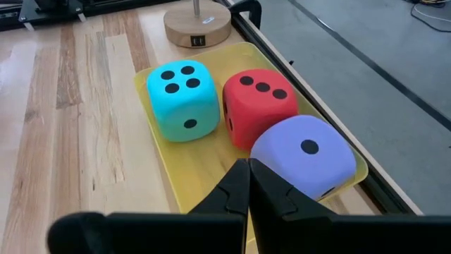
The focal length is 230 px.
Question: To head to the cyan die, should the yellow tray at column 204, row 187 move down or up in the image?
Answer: up

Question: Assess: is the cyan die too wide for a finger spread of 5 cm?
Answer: yes

